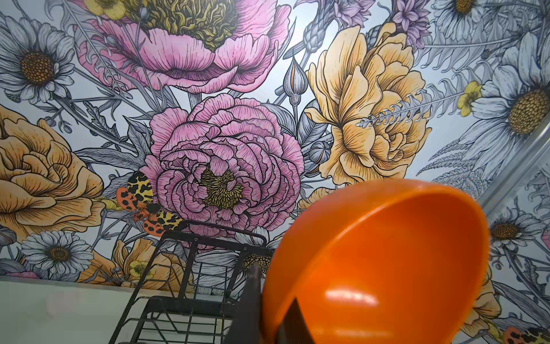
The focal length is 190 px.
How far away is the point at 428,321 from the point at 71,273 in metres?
0.66

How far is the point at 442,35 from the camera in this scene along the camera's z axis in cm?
37.4

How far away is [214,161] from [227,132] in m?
0.06

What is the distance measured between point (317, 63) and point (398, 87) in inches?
7.38

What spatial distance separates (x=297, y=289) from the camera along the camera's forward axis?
0.06 metres

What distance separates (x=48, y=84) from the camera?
1.006ft

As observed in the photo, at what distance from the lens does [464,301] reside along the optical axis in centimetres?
9.7

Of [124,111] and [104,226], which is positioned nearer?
[124,111]

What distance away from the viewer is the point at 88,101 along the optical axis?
32.5cm

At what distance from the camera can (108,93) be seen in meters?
0.33

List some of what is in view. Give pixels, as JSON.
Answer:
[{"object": "raised tier", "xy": [207, 241]}]

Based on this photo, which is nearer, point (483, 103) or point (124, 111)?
point (124, 111)

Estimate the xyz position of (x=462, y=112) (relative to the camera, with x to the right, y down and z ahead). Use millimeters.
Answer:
(448, -114, 444)

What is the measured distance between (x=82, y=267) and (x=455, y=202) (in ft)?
2.17

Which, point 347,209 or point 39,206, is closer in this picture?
point 347,209

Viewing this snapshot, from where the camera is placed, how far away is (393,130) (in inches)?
17.18

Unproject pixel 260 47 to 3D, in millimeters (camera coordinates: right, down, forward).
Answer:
(-13, -192, 335)

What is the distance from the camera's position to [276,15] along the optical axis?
0.32 meters
